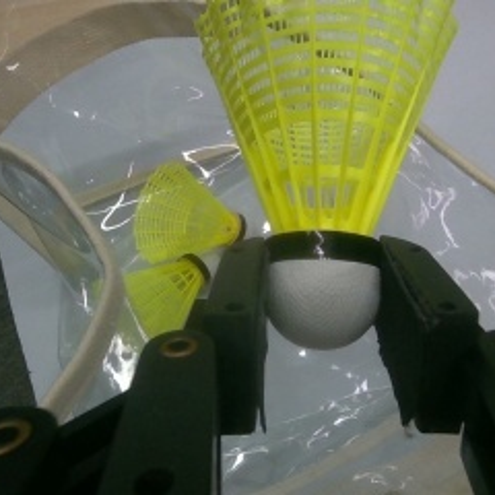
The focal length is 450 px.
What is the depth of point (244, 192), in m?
0.35
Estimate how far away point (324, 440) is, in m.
0.30
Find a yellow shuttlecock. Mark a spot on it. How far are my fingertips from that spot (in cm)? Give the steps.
Where the fingertips would meet: pixel (317, 276), depth ≈ 11.4 cm
Yellow shuttlecock: pixel (182, 221), depth ≈ 29.6 cm
Ahead = object depth − fingertip depth = 29.6 − 11.4 = 18.2 cm
Right of the fingertips ≈ -7.4 cm
Down from the fingertips ≈ -2.4 cm
Distance = √(ahead² + right² + down²) = √(18.2² + (-7.4)² + (-2.4)²) = 19.8 cm
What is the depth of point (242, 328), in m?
0.07
